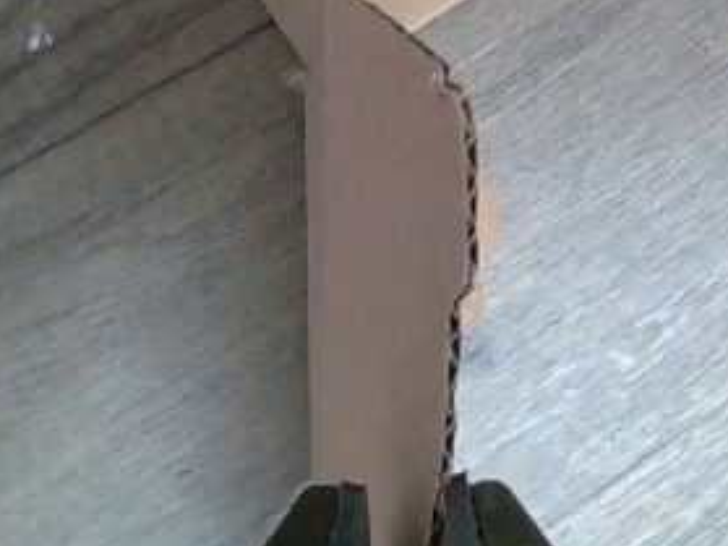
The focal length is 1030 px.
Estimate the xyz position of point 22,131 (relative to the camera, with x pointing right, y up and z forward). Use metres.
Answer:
(-0.076, 0.031, 0.227)

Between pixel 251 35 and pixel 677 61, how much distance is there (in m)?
0.104

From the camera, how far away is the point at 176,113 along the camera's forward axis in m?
0.231

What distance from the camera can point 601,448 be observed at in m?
0.254

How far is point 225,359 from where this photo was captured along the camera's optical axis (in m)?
0.239

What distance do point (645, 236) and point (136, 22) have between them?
131 millimetres

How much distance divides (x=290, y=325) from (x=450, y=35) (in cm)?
7.7

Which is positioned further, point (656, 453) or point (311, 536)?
point (656, 453)

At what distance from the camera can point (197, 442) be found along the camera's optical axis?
240mm

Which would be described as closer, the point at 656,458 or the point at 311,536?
the point at 311,536

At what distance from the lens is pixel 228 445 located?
24.1 centimetres

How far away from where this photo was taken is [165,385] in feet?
0.779

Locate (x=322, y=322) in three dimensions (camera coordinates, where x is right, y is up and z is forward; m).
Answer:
(-0.009, -0.011, 0.231)

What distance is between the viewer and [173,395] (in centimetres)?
23.8

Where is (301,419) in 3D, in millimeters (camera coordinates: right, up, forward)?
(-14, -33, 242)

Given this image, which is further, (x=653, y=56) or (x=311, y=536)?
(x=653, y=56)

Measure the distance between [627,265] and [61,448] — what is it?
139mm

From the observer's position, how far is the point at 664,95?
24.7cm

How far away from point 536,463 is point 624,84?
0.310 ft

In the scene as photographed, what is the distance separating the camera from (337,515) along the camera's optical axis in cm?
8.6

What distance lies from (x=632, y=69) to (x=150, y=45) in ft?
0.378
